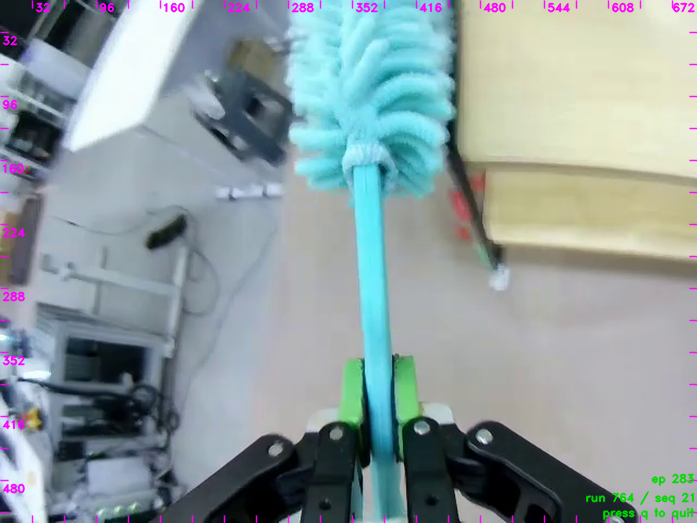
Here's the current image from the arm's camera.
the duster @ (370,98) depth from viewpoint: 5.5 inches
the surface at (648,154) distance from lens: 6.8 inches
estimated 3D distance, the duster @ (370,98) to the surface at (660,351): 20.4 inches
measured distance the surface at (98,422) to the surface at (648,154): 86.8 inches
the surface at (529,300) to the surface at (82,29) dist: 247.0 inches
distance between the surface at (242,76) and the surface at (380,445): 71.5 inches
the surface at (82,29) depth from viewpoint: 152.4 inches
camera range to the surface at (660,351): 16.1 inches
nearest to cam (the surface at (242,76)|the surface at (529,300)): the surface at (529,300)
